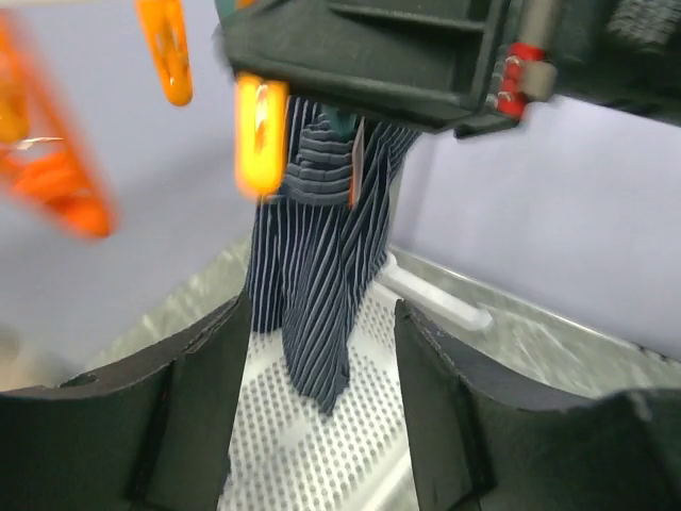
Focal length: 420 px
Can you tell how far the point at <38, 324> is from the camera? (in cm) Roughly is fine. 44 cm.
Tell me the distance from the viewpoint to the point at <382, 202>. (in cm) Roughly is fine. 26 cm.
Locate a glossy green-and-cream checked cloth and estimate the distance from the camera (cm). The camera can't see the glossy green-and-cream checked cloth from here.
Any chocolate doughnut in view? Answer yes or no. No.
